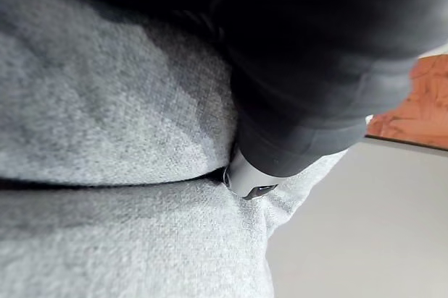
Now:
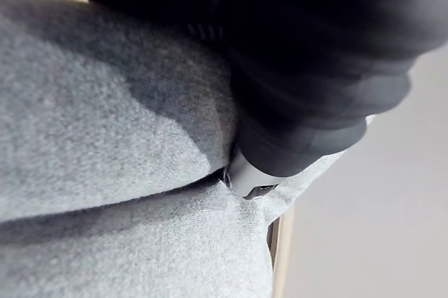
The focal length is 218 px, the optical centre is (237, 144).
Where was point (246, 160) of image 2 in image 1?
on the gripper
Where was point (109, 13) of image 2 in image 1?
on the gripper
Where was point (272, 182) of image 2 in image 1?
on the gripper
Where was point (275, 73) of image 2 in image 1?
on the gripper
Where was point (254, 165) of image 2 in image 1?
on the gripper
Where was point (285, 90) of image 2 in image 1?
on the gripper
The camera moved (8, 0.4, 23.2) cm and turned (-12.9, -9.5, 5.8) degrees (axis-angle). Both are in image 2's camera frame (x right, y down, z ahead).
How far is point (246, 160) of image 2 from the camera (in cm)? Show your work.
Match in image 1: it moves with the camera, so can't triangulate
Depth by eye ~ 7.1 cm
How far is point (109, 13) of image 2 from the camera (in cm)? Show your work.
Match in image 1: it moves with the camera, so can't triangulate
Depth by eye ~ 5.7 cm
